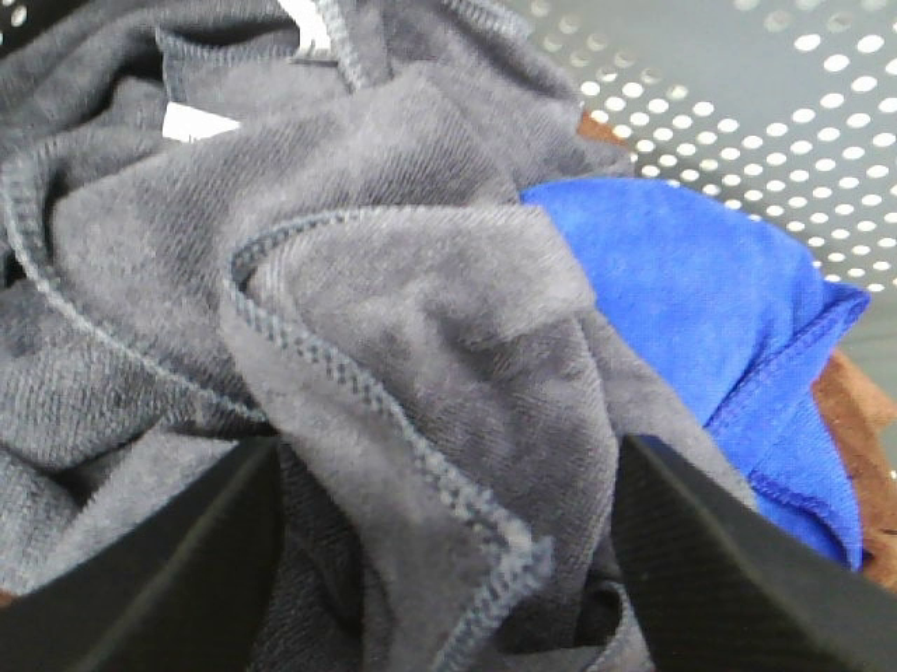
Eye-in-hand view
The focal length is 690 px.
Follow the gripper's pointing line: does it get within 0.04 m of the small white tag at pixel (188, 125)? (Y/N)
N

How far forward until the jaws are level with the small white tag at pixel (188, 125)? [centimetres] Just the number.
8.0

